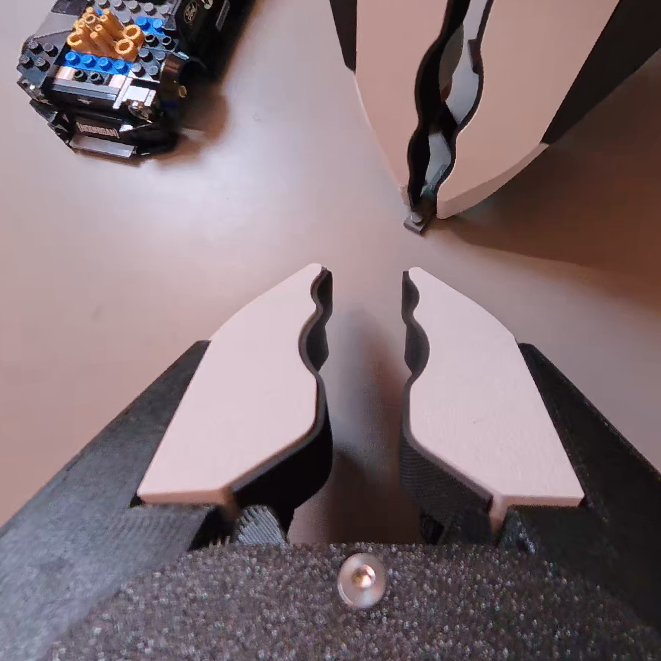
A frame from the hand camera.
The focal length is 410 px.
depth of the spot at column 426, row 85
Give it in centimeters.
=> 11.8 cm.
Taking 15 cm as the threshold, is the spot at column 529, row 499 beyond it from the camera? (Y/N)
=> N.
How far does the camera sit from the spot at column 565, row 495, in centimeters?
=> 6.2 cm.
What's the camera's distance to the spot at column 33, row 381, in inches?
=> 7.1 in.
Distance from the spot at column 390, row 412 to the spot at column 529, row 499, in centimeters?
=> 9.1 cm.
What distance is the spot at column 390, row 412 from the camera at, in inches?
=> 6.0 in.
